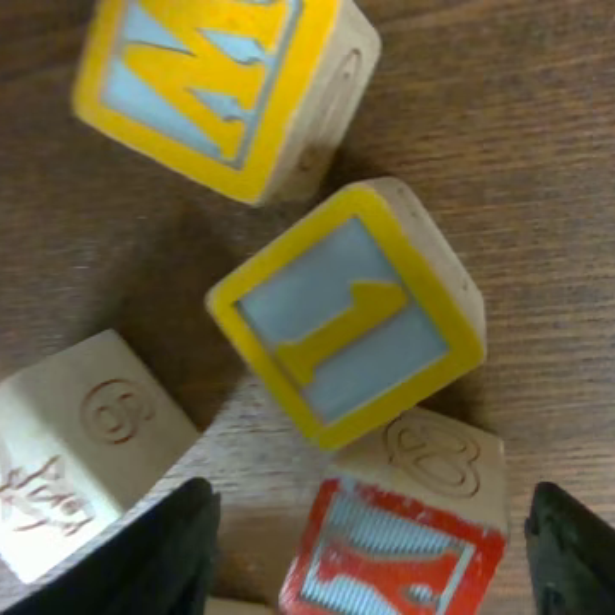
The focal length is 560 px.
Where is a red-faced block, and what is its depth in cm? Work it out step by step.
Pixel: (405, 530)
Edges: (311, 511), (504, 511)
Apparent size = 504 - 311 = 193 px
Real size ≈ 3.1 cm
Depth = focal length × real size / apparent size = 560 × 3.1 / 193 = 9.0 cm
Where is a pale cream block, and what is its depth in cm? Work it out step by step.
Pixel: (64, 445)
Edges: (1, 383), (118, 517)
Apparent size = √((118 - 1)² + (517 - 383)²) = 178 px
Real size ≈ 3.1 cm
Depth = focal length × real size / apparent size = 560 × 3.1 / 178 = 9.8 cm
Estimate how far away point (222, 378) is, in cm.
12.0
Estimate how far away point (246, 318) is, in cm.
8.2
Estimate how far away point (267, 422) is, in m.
0.12
